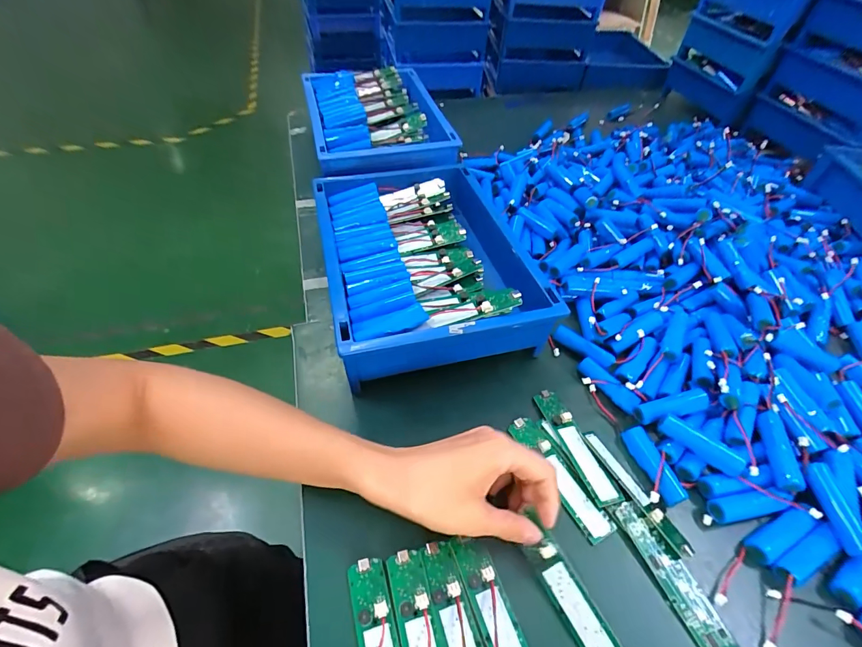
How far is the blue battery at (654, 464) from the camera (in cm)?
35.2
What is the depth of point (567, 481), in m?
0.35
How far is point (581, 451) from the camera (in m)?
0.37
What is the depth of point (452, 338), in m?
0.43
